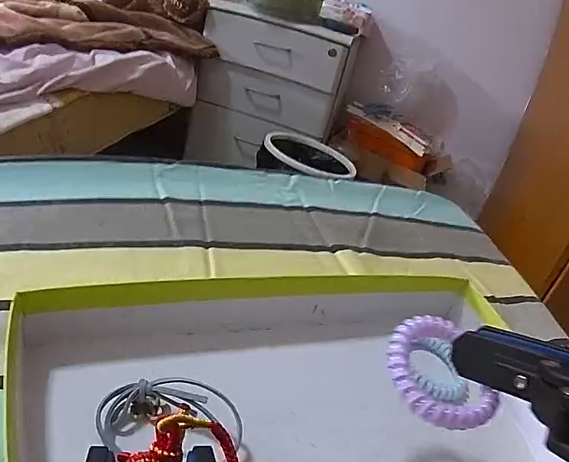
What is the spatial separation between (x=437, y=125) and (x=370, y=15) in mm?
442

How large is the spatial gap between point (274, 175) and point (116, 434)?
281 mm

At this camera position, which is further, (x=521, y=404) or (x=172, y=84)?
(x=172, y=84)

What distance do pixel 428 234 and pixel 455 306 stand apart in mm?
125

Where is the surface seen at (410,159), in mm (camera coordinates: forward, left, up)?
(1486, -412, 241)

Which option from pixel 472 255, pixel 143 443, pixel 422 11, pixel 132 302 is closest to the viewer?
pixel 143 443

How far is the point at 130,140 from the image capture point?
129.3 cm

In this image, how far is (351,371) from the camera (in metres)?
0.241

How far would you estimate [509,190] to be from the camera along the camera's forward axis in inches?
56.68

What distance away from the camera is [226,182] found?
378 mm

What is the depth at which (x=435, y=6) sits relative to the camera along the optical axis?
57.61 inches

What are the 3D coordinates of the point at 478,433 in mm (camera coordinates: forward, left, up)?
(237, -117, -104)

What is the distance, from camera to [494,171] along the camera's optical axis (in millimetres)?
1645

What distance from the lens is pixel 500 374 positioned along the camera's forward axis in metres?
0.163

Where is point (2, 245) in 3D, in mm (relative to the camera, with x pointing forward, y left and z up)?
(243, 164, -3)

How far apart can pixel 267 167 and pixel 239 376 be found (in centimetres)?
97.0

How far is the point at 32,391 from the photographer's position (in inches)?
6.61

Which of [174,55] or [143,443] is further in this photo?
[174,55]

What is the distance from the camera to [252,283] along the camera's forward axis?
0.759 ft

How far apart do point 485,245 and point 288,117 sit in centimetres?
92.3

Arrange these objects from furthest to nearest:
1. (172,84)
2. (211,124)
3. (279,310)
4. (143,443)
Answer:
(211,124) > (172,84) > (279,310) > (143,443)

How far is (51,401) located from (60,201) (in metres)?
0.167

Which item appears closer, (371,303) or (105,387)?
(105,387)
